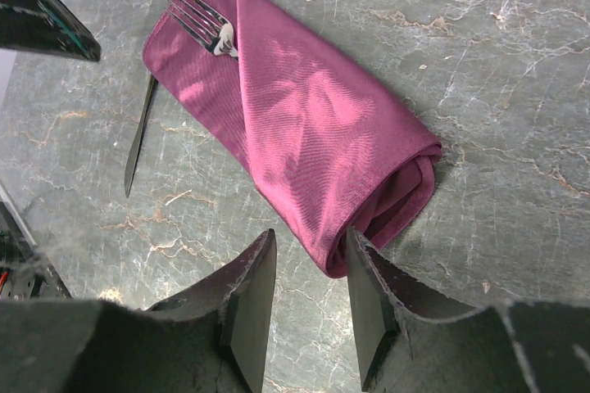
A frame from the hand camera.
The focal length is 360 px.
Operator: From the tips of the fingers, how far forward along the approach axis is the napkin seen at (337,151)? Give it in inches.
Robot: ~1.8 inches.
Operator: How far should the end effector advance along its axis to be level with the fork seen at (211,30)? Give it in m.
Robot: ~0.176 meters.
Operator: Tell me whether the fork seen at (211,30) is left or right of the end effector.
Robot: Left.
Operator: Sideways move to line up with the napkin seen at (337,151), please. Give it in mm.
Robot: 13 millimeters right.
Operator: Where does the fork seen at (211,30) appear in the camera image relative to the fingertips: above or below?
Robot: Above.
